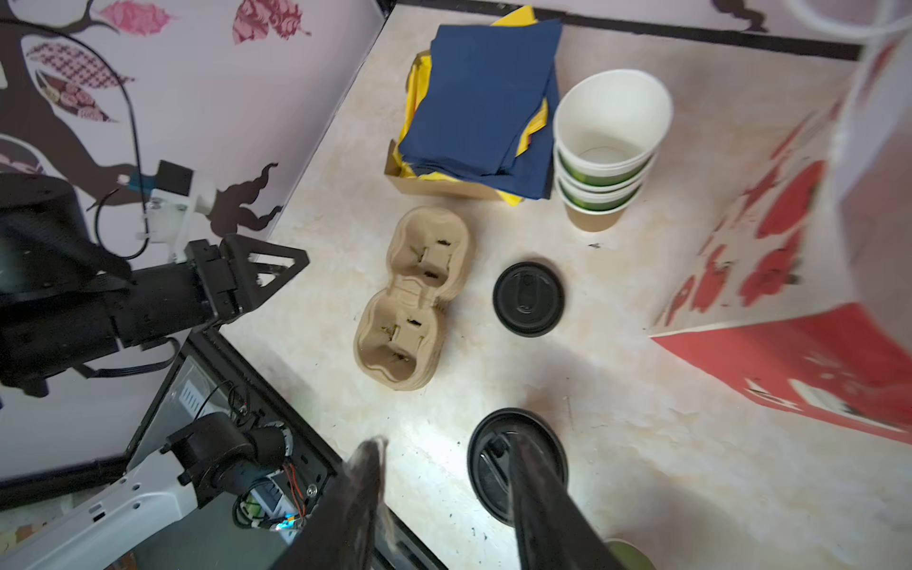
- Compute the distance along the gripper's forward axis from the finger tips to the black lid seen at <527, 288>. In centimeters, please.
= 28.4
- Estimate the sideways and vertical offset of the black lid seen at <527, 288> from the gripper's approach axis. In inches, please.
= 4.3 to the right, then 4.3 down
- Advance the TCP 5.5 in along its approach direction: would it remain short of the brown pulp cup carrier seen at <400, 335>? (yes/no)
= yes
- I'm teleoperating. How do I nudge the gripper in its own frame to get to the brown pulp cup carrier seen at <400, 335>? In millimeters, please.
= 53 to the left, then 181 down, then 288 forward
